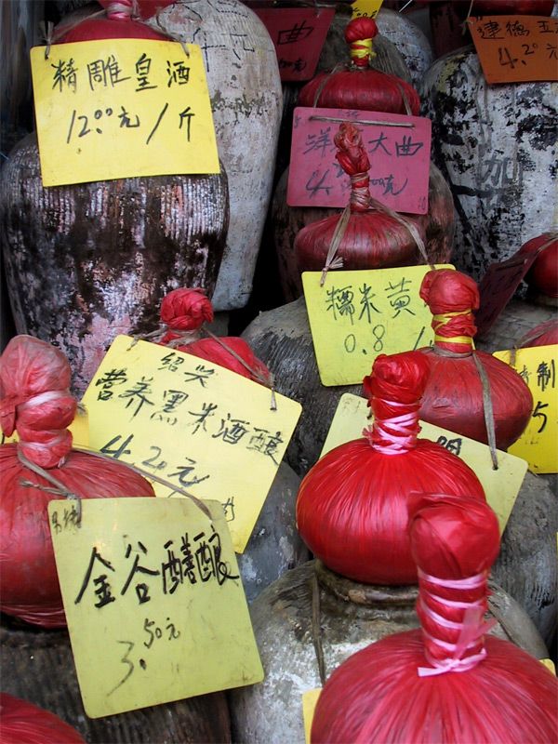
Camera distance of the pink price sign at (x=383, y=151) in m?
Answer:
2.36
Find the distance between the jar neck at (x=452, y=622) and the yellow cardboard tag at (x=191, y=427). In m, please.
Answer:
0.59
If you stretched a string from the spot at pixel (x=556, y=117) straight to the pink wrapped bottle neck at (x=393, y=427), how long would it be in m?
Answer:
1.30
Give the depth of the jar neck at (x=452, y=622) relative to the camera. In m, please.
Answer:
1.16
